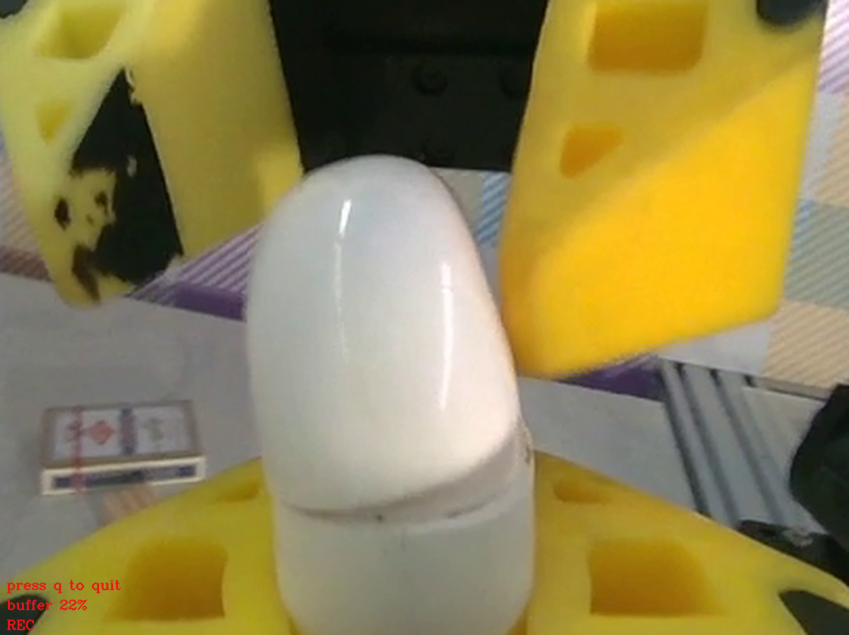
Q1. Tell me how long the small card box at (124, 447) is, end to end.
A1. Measured end to end, the small card box at (124, 447) is approximately 3.4 in.

